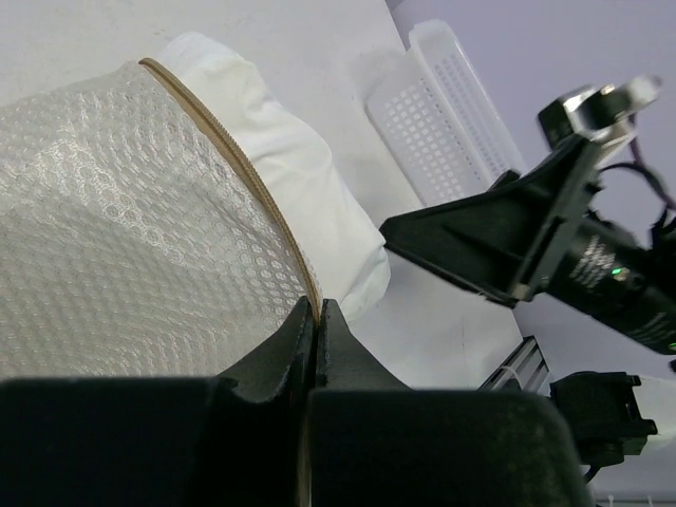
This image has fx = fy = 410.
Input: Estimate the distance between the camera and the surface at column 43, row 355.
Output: About 173 mm.
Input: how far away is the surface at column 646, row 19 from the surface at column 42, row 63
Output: About 773 mm.
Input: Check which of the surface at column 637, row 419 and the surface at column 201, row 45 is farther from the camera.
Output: The surface at column 637, row 419.
